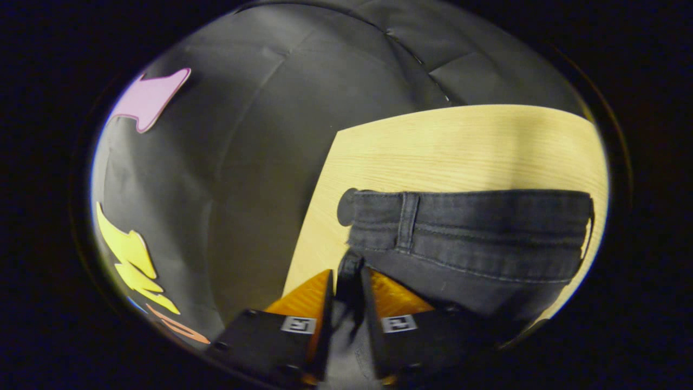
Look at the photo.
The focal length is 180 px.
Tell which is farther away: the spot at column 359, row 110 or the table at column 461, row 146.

Comparing how far the spot at column 359, row 110 and the table at column 461, row 146 are from the camera, the farther is the spot at column 359, row 110.

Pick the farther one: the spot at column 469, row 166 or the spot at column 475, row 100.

Between the spot at column 469, row 166 and the spot at column 475, row 100, the one lying at greater depth is the spot at column 475, row 100.

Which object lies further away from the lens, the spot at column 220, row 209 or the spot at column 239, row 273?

Of the spot at column 220, row 209 and the spot at column 239, row 273, the more distant from the viewpoint is the spot at column 239, row 273.

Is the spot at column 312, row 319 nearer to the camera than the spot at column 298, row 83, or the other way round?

The nearer to the camera, of the spot at column 298, row 83 and the spot at column 312, row 319, is the spot at column 312, row 319.

